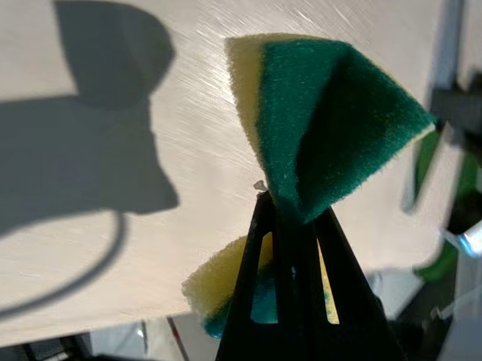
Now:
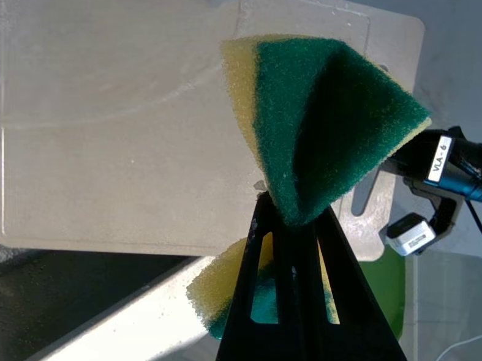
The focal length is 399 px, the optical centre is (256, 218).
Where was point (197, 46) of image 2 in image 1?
out of view
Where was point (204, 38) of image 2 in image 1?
out of view
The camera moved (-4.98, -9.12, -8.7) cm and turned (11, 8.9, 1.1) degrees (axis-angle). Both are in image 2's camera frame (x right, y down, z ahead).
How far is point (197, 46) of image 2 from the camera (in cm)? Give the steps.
Match in image 1: out of view, so can't triangulate
Depth by eye ≈ 34.5 cm
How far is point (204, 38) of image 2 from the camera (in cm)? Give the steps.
Match in image 1: out of view, so can't triangulate
Depth by eye ≈ 34.5 cm
